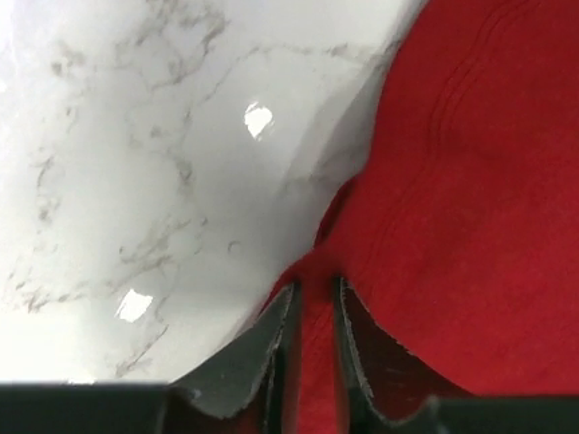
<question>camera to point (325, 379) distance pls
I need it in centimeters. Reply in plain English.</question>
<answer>From the viewpoint of this photo, point (325, 379) is 17 centimeters away.</answer>
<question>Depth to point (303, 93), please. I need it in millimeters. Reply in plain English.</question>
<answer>Point (303, 93) has a depth from the camera of 127 millimeters.</answer>
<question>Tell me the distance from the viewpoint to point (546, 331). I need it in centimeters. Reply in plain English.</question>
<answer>The camera is separated from point (546, 331) by 19 centimeters.</answer>
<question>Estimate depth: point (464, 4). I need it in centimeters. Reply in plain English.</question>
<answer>Looking through the camera, point (464, 4) is about 13 centimeters away.</answer>
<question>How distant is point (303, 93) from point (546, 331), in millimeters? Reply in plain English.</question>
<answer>As the crow flies, point (546, 331) to point (303, 93) is 134 millimeters.</answer>
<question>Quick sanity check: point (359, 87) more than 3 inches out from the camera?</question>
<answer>yes</answer>
